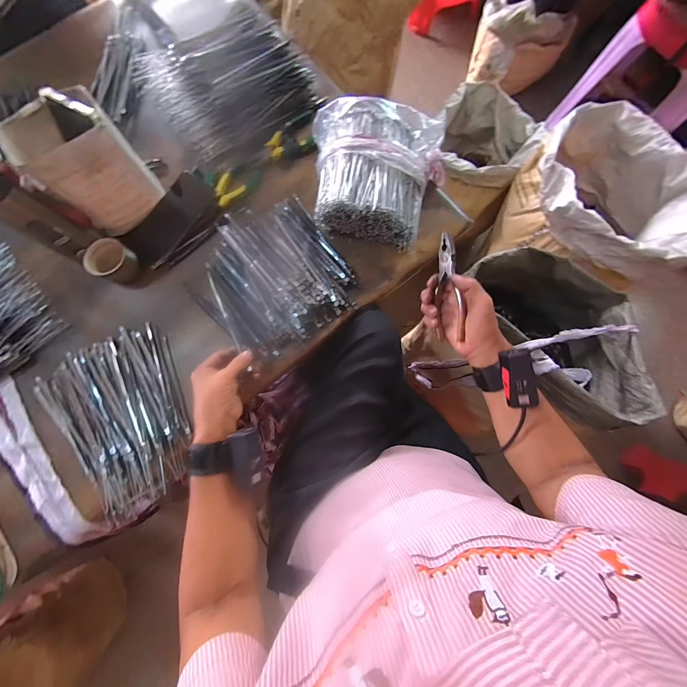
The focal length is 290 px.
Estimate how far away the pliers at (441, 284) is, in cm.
41.9
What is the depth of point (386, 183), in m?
0.444
